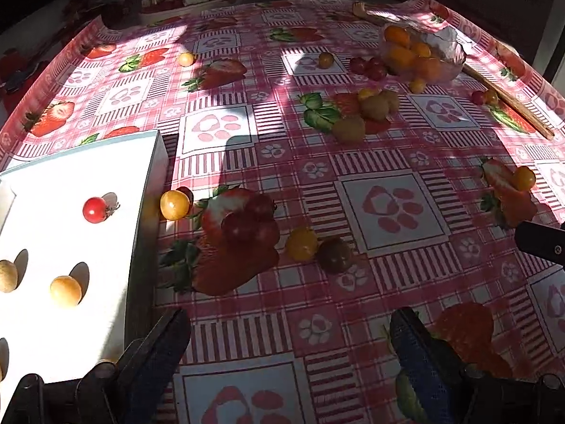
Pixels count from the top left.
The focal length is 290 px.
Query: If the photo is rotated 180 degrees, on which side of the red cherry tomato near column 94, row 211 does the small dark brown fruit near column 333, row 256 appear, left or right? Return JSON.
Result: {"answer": "left"}
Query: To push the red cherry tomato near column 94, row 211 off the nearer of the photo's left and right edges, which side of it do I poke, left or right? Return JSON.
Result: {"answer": "right"}
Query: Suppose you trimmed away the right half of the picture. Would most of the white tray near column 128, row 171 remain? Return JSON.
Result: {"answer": "yes"}
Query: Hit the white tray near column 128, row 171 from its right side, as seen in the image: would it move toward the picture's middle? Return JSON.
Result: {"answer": "no"}
